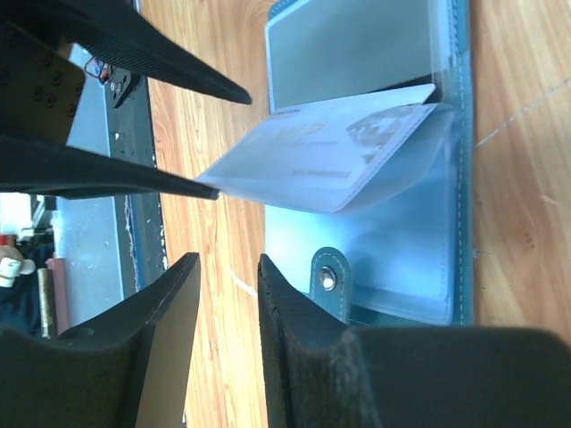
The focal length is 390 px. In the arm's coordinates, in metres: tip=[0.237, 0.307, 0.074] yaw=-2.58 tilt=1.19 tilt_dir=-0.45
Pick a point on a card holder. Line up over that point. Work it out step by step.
Card holder: pixel (348, 49)
Where the gripper would land: (314, 256)
Error right in the picture ≈ 0.026 m
Error up in the picture ≈ 0.086 m
Picture right, in the arm's axes = (cos(yaw), sin(yaw)) = (cos(-2.58), sin(-2.58)) = (-0.846, -0.533)
Picture up, in the arm's axes = (-sin(yaw), cos(yaw)) = (0.533, -0.846)
Move = error right * picture right + error up * picture up = 0.026 * (-0.846, -0.533) + 0.086 * (0.533, -0.846) = (0.024, -0.087) m
Goal = tip + move = (0.237, 0.307) + (0.024, -0.087) = (0.261, 0.220) m
Distance to move = sqrt(0.024^2 + (-0.087)^2) = 0.090 m
Lined up already (within 0.02 m)? 0.090 >= 0.02, so no
